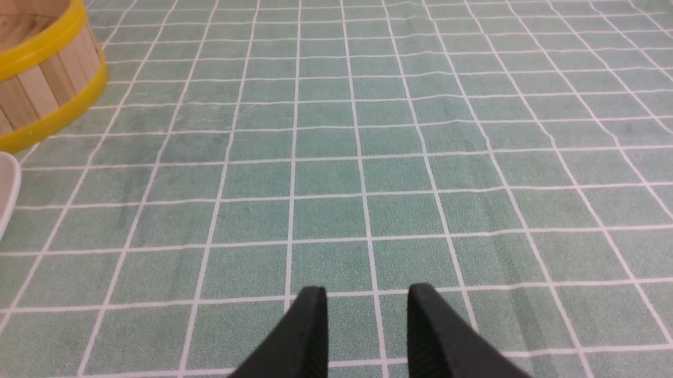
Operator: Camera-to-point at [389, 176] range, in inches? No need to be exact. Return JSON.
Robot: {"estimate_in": 13}
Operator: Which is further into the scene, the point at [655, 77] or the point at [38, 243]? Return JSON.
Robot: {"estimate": "point at [655, 77]"}
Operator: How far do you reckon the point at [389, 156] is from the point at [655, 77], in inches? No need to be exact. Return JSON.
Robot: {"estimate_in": 11}
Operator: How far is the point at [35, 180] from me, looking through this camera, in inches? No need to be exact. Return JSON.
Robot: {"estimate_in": 13}
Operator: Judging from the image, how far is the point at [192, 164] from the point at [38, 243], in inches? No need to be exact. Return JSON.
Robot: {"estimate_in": 4}
